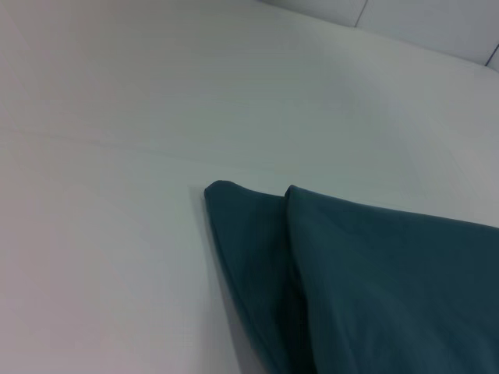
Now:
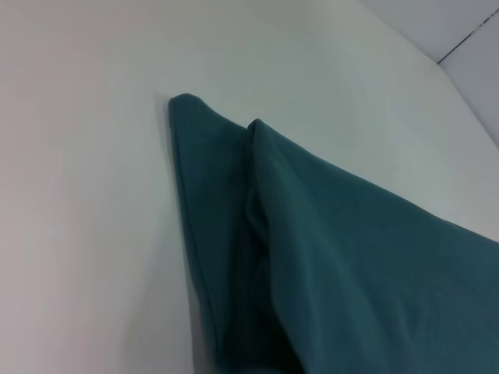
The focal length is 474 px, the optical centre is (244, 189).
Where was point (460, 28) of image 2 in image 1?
[496, 25]
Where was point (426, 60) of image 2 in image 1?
[473, 67]
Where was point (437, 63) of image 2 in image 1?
[485, 65]
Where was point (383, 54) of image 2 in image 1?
[425, 80]
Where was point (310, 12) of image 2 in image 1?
[338, 68]
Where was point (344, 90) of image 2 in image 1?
[395, 135]
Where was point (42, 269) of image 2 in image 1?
out of view
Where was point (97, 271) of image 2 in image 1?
out of view
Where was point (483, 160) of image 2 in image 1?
out of view
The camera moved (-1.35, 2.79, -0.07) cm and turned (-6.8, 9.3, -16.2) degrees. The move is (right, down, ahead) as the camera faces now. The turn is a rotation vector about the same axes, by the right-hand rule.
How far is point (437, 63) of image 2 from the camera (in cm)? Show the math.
Match in image 1: (485, 65)
Lens distortion: small
With the camera's turn undone = (485, 65) rotated by (6.8, -9.3, 16.2) degrees = (432, 74)
Disparity in y = 74 - 63 = 11 px
Pixels from centre = 74 - 189 = -115 px
Depth = (focal length × move down - pixels from centre × move ahead) / disparity = (474 × 2.79 - (-115) × (-0.07)) / 11 = (1322.46 - 8.05) / 11 = 1314.41 / 11 = 119.5 cm
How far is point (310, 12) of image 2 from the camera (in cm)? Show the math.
Match in image 1: (338, 68)
Lens distortion: small
With the camera's turn undone = (338, 68) rotated by (6.8, -9.3, 16.2) degrees = (301, 31)
Disparity in y = 31 - 12 = 19 px
Pixels from centre = 31 - 189 = -158 px
Depth = (focal length × move down - pixels from centre × move ahead) / disparity = (474 × 2.79 - (-158) × (-0.07)) / 19 = (1322.46 - 11.06) / 19 = 1311.4 / 19 = 69.0 cm
